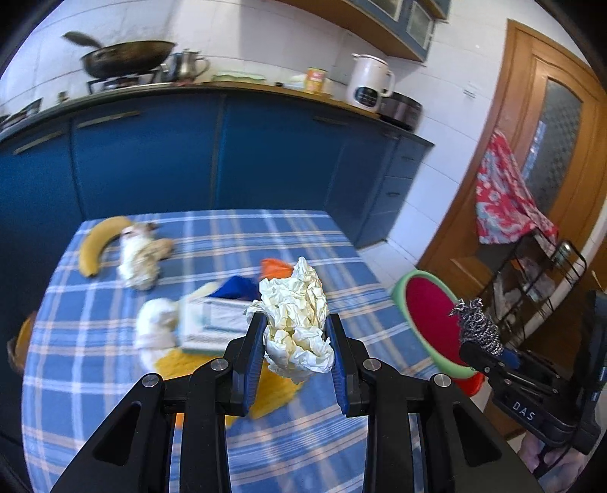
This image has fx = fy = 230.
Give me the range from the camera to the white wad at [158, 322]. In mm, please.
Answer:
roughly 197mm
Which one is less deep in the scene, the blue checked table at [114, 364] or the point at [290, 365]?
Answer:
the point at [290, 365]
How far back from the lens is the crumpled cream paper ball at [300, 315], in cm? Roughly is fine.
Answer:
roughly 11cm
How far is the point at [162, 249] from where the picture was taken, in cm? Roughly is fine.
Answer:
roughly 30cm
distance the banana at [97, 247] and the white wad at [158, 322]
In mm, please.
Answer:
roughly 207mm
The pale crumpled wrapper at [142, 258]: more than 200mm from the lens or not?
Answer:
yes
